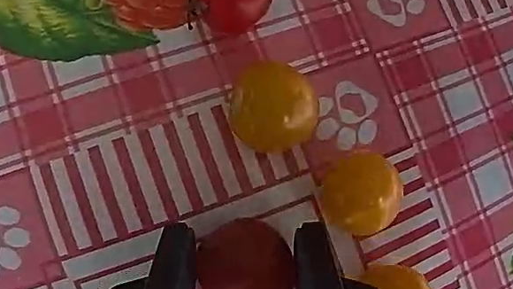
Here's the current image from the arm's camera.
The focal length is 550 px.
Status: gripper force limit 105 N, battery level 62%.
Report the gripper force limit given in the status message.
105 N
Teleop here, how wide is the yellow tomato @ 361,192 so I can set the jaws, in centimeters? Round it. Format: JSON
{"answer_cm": 2}
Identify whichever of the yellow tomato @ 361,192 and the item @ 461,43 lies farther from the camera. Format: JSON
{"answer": "item @ 461,43"}
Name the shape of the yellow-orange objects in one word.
Round
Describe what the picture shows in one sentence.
Several yellow-orange tomato-like objects lie on a red and white patterned cloth with paw prints, while dark gripper fingers sit around a dark red round object at the bottom edge.
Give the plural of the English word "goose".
Geese
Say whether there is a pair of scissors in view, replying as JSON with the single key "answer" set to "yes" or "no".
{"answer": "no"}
